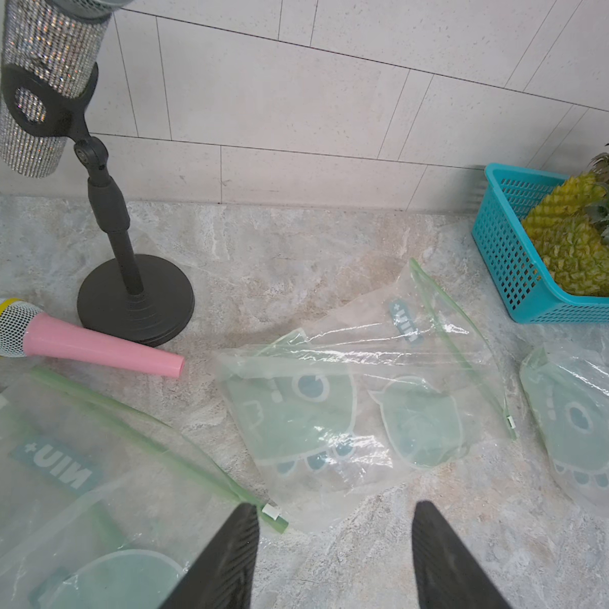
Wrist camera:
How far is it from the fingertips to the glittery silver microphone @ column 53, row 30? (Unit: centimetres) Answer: 24.9 cm.
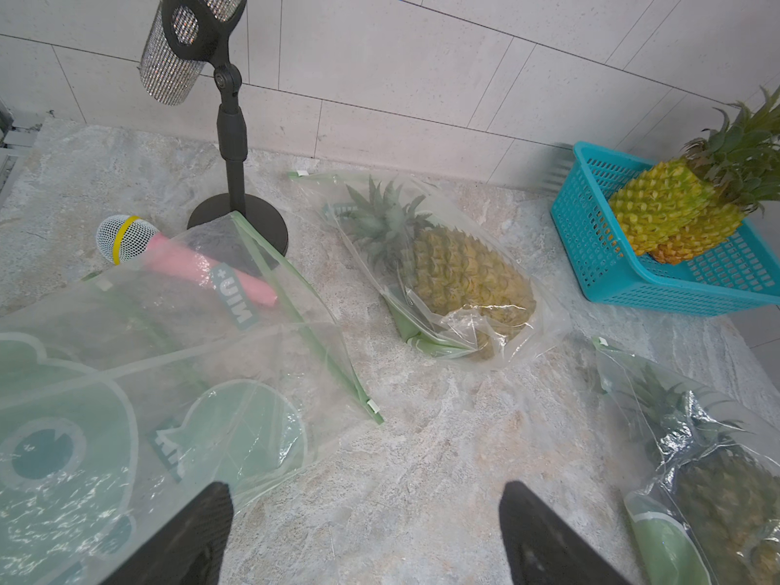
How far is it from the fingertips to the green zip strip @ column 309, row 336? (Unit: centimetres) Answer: 26.8 cm.
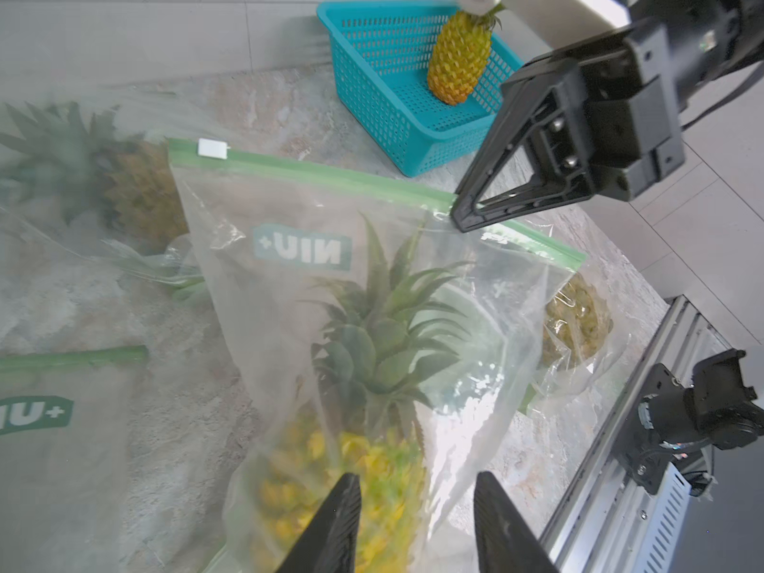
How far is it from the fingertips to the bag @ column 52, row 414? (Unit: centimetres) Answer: 32.2 cm.
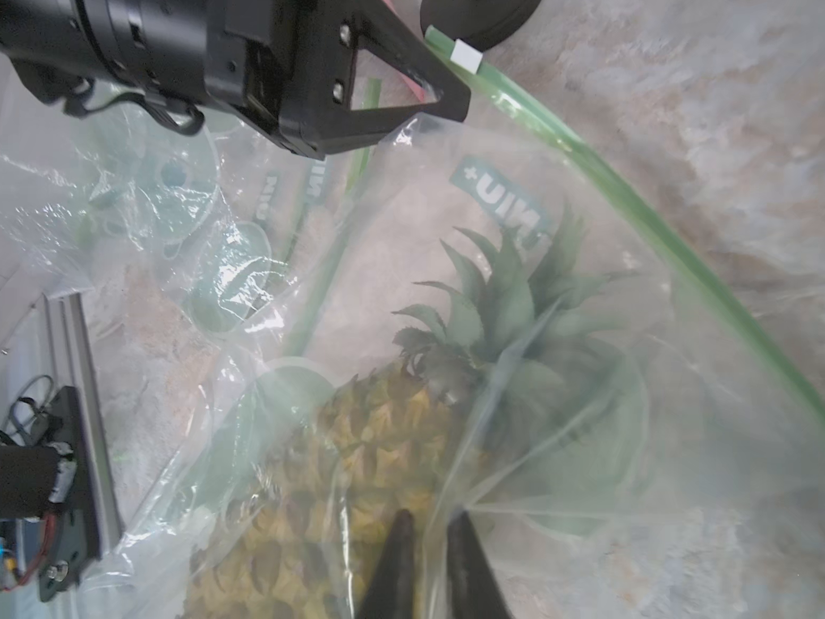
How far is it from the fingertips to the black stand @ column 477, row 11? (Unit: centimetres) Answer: 36.9 cm.
